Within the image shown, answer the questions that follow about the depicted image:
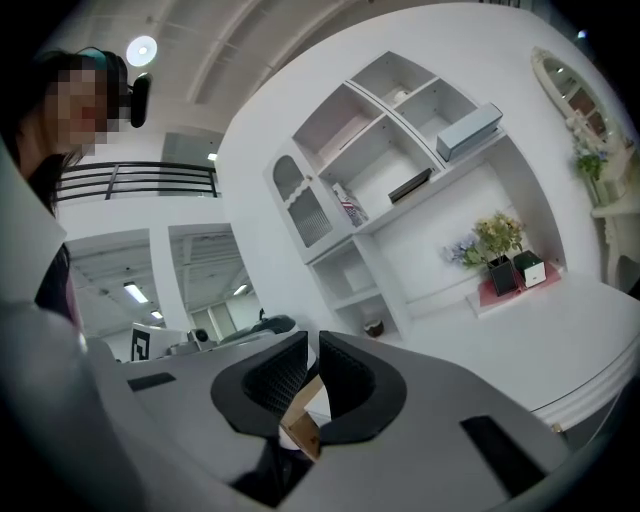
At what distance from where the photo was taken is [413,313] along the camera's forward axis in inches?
27.13

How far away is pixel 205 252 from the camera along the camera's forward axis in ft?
7.326

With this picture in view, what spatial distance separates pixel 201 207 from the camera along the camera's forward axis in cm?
159.9

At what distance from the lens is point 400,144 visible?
58.0cm

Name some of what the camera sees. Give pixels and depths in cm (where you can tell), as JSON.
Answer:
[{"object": "grey box", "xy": [469, 131]}, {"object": "white shelf", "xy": [380, 161], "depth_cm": 69.0}]

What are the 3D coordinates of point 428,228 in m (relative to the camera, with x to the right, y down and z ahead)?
(0.517, -0.138, 0.619)

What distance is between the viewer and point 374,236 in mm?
782

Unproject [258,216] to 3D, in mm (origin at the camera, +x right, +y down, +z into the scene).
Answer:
(-600, -406, 1410)

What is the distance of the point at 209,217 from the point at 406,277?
216.1 centimetres

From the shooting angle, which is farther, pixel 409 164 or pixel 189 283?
pixel 189 283

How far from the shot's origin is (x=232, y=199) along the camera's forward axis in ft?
5.655

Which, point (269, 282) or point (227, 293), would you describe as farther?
point (227, 293)

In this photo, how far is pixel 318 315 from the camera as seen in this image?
3.693 ft

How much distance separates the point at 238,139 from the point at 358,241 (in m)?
2.086

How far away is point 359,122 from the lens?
70.1cm

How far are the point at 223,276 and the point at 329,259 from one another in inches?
149.97

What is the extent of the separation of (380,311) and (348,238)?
1.612 feet

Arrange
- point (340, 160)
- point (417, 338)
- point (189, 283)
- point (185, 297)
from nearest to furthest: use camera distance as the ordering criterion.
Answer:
point (417, 338), point (340, 160), point (189, 283), point (185, 297)
